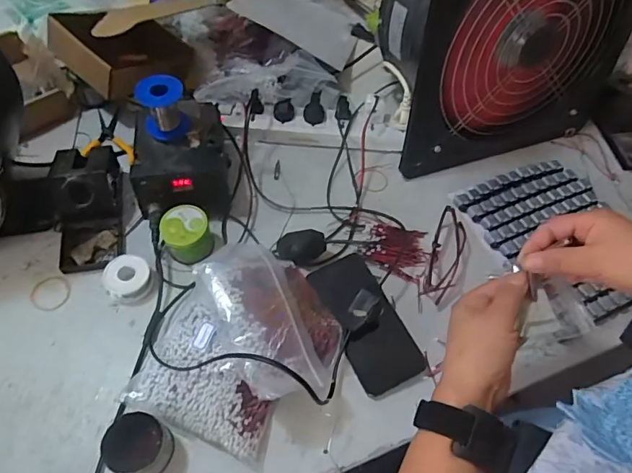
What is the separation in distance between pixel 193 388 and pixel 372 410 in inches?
7.65

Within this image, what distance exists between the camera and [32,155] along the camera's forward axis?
67.4cm

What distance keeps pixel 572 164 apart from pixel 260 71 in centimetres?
50.6

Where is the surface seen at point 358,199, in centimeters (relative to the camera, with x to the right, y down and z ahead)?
(6.1, -5.3, 65.8)

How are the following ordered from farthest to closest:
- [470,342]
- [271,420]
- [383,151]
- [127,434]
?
1. [383,151]
2. [271,420]
3. [127,434]
4. [470,342]

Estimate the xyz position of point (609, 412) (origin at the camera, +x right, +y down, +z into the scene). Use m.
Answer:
(0.135, 0.081, 0.214)

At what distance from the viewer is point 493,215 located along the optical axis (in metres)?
0.650

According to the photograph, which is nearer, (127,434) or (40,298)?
(127,434)

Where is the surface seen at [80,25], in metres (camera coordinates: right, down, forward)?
(-0.318, -0.284, 0.625)

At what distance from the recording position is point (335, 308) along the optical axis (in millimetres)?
548

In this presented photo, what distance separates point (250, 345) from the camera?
1.477ft

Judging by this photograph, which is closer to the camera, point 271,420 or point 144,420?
point 144,420

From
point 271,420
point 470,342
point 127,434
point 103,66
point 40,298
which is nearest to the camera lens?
point 470,342

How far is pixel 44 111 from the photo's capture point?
26.41 inches

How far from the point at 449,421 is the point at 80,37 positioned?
0.657 m

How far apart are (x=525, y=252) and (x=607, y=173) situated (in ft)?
1.433

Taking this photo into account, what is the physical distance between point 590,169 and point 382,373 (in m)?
0.480

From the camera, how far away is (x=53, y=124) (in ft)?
2.256

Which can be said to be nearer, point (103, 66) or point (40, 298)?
point (40, 298)

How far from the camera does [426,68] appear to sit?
0.576m

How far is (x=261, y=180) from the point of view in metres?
0.674

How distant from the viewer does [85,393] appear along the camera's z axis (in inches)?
19.74

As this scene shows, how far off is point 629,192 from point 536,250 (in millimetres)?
435
